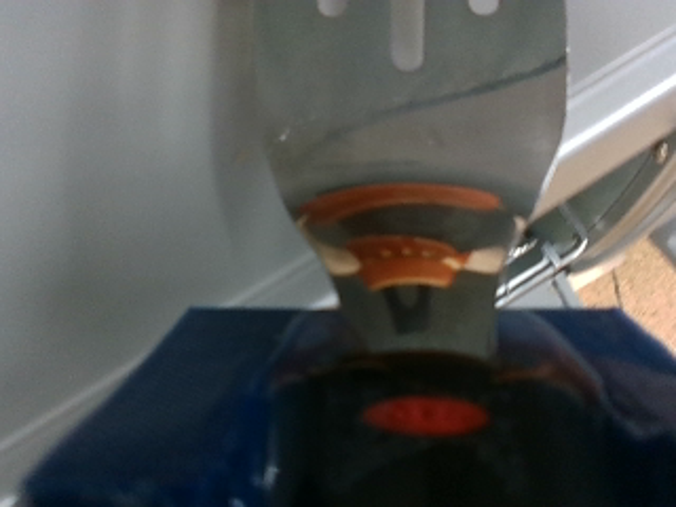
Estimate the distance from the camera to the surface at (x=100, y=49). About 12.5 centimeters.
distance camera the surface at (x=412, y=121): About 9.3 centimeters.
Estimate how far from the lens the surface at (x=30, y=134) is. About 12.2 centimeters.
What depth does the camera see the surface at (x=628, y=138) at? About 15.0 centimeters.
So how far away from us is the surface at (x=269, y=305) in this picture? About 11.9 centimeters.
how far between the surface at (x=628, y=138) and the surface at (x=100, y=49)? About 11.5 centimeters.
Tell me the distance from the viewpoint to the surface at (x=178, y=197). About 12.1 centimeters.
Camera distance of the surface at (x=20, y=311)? About 11.7 centimeters.
